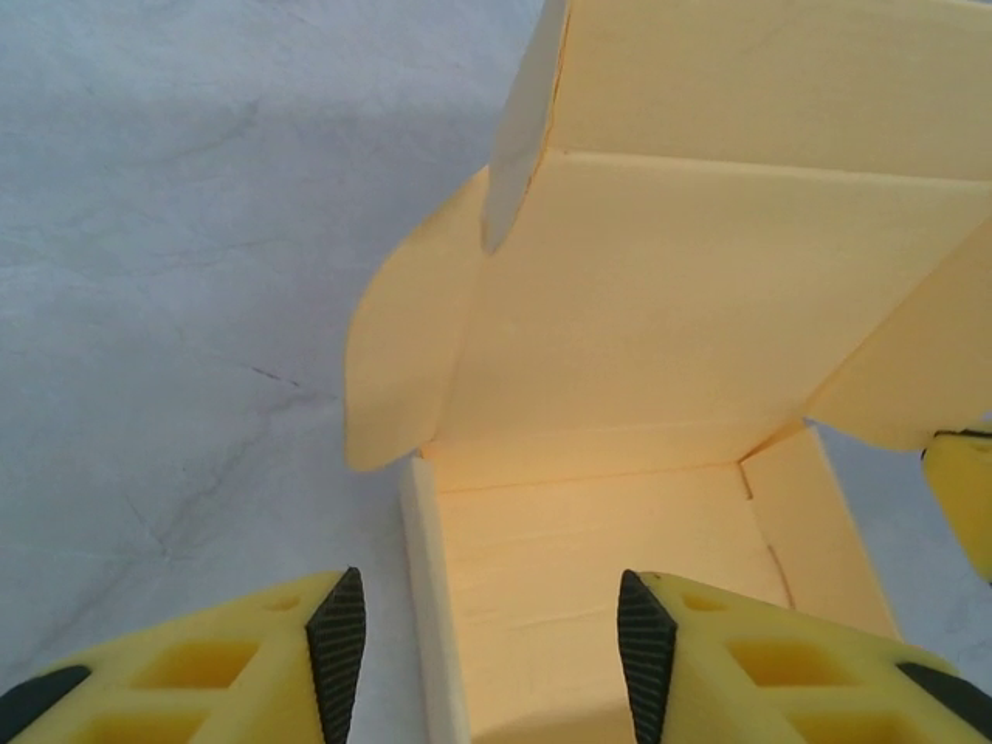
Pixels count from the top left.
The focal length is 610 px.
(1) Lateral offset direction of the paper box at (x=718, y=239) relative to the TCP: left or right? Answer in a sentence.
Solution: The side of the gripper that the paper box at (x=718, y=239) is on is the right.
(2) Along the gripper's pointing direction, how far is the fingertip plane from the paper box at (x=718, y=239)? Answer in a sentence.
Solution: Along where the gripper points, the separation between its tips and the paper box at (x=718, y=239) is 7.4 centimetres.
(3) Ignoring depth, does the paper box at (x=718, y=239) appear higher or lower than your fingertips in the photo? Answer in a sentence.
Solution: The paper box at (x=718, y=239) is higher in the photo.
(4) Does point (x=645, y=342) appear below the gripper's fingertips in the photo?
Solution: No.
